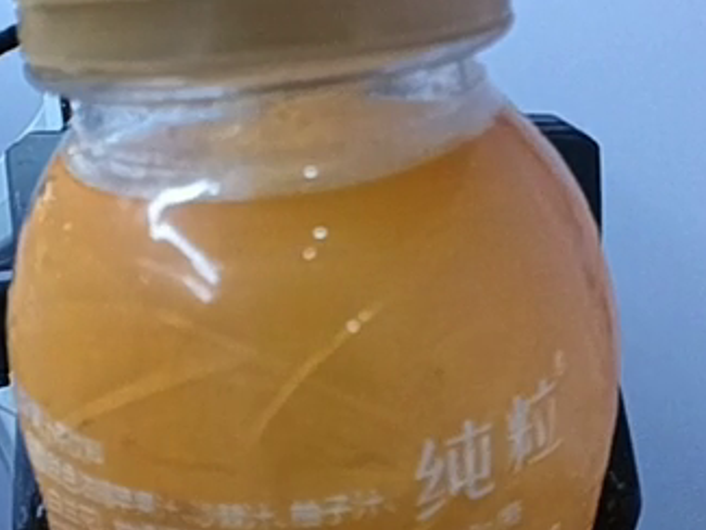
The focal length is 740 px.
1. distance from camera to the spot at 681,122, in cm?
Roughly 56.4 cm from the viewpoint.
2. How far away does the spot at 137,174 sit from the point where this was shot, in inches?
It's 2.4 in away.
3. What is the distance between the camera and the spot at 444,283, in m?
0.061 m from the camera.
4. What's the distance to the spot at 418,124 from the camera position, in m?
I'd estimate 0.063 m.
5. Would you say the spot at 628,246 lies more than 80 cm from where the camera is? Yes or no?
no
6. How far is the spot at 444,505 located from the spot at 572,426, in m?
That's roughly 0.016 m.
